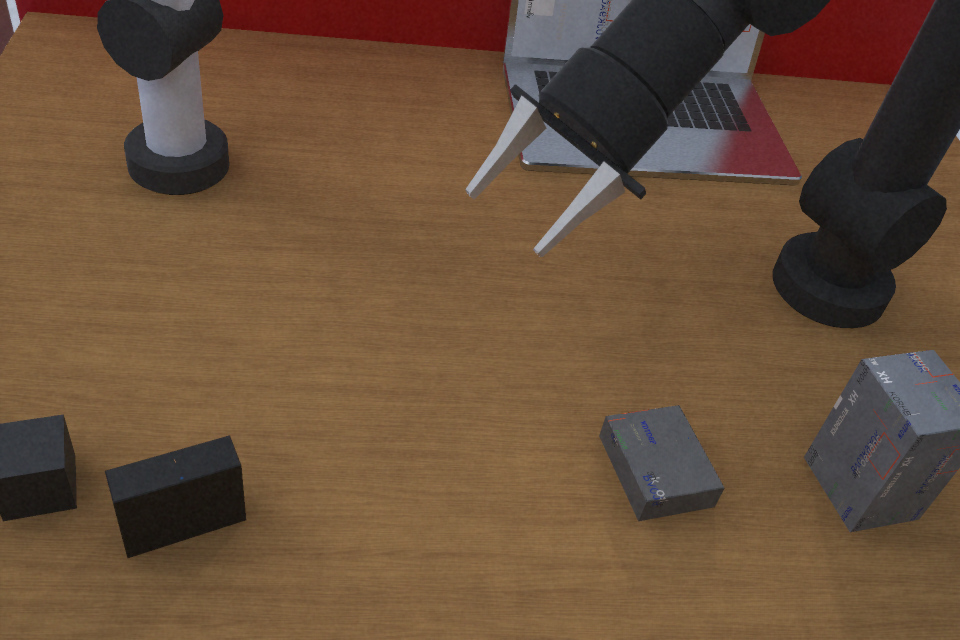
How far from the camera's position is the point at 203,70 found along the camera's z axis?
1.149 metres

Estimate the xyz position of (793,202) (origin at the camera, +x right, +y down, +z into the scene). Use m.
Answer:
(0.365, -0.137, 1.101)

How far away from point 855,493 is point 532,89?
0.651m

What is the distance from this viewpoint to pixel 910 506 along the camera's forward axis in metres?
0.766

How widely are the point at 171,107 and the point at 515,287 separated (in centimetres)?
38.0

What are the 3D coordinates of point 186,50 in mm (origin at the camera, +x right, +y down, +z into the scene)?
(-273, -251, 878)

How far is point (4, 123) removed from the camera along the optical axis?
3.362ft

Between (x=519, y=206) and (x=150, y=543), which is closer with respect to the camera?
(x=150, y=543)

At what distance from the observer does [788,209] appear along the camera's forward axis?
1.090 m

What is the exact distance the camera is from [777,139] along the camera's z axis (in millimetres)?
1174

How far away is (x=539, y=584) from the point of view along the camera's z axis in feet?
2.306

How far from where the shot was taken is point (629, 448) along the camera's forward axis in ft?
2.526

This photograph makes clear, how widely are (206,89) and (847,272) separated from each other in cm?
74.7

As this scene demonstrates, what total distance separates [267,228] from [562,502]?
0.417 m

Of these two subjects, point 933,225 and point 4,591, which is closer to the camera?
point 4,591

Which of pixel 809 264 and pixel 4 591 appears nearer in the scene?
pixel 4 591

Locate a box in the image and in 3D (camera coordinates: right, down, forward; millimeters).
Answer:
[177, 495], at (-209, 121, 654)

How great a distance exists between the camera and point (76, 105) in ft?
3.493
